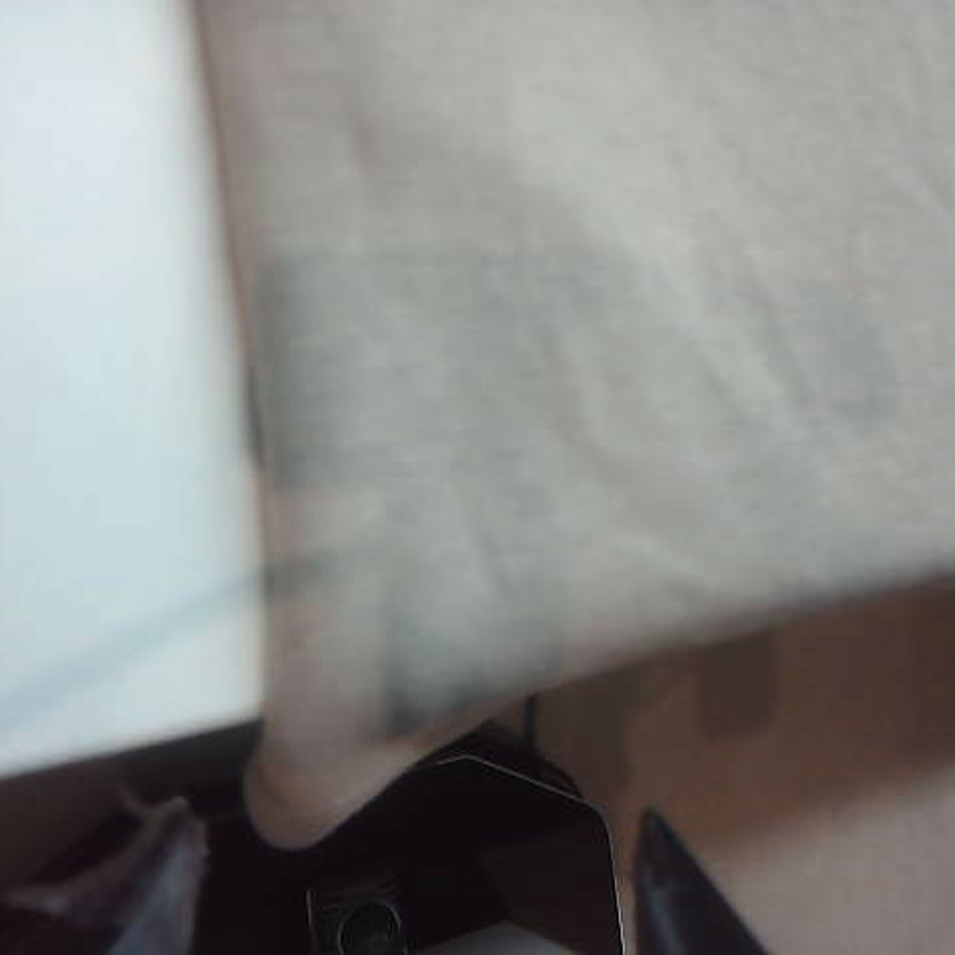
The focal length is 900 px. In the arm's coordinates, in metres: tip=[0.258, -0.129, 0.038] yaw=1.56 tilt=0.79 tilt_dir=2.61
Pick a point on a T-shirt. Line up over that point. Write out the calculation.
T-shirt: pixel (313, 786)
Going straight down, the gripper lands at: (355, 809)
Offset right in the picture ≈ -0.005 m
Offset up in the picture ≈ 0.003 m
Picture right, in the arm's axes = (cos(yaw), sin(yaw)) = (cos(1.56), sin(1.56)) = (0.011, 1.000)
Picture up, in the arm's axes = (-sin(yaw), cos(yaw)) = (-1.000, 0.011)
Move = offset right × picture right + offset up × picture up = -0.005 × (0.011, 1.000) + 0.003 × (-1.000, 0.011) = (-0.003, -0.005) m
Goal = tip + move = (0.258, -0.129) + (-0.003, -0.005) = (0.255, -0.134) m
Distance to move = √((-0.003)² + (-0.005)²) = 0.006 m
Already lined up (within 0.02 m)? 0.006 < 0.02, so yes
